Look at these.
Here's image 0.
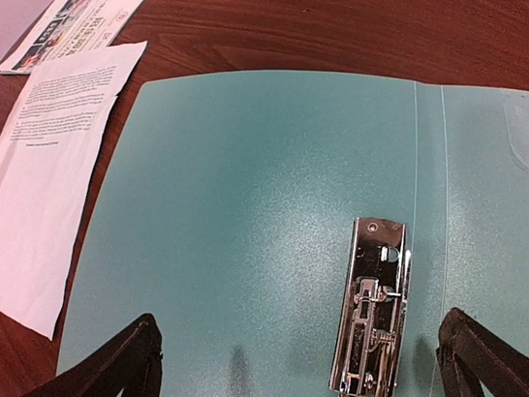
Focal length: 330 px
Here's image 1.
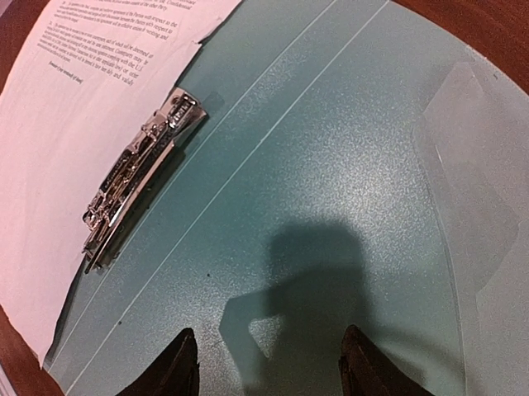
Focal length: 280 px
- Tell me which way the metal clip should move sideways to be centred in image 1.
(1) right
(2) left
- 1
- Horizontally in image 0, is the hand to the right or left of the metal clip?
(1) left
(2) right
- 1
